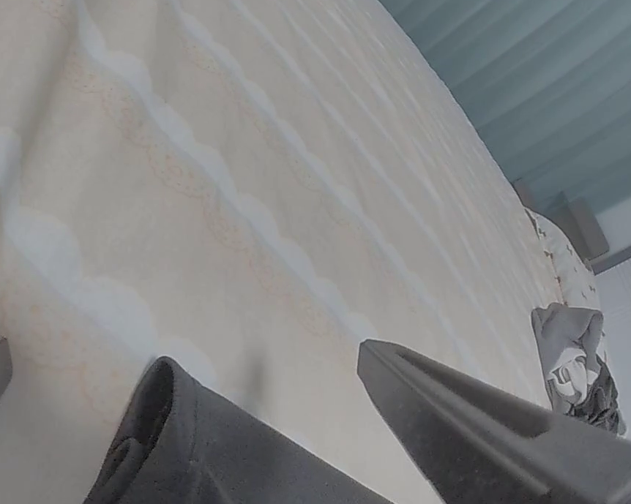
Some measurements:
What's the 3D distance point [127, 267] to point [87, 229]? Tell me briefly.
Answer: About 2 centimetres, straight-line.
How far does the camera sit from point [490, 362]? Tell me briefly.
Answer: Looks like 40 centimetres.
How far does the camera sit from point [87, 229]? Tell me briefly.
Answer: 10 centimetres.
What's the range from the camera to point [498, 105]? Tell me briefly.
Answer: I'd estimate 154 centimetres.
Now determine: point [127, 267] or point [203, 148], which is farther from the camera? Tell me briefly.
Answer: Point [203, 148] is deeper.
Could you work out the distance between point [203, 148] and point [195, 8]? Tell me briefly.
Answer: Looks like 11 centimetres.
